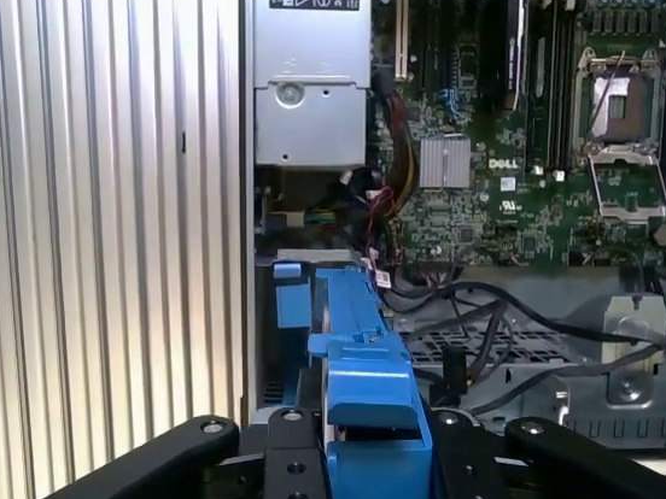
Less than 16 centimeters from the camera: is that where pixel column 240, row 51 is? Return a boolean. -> False
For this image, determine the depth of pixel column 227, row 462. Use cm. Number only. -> 10.4
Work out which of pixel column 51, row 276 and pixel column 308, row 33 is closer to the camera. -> pixel column 308, row 33
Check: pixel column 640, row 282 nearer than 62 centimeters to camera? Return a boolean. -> True
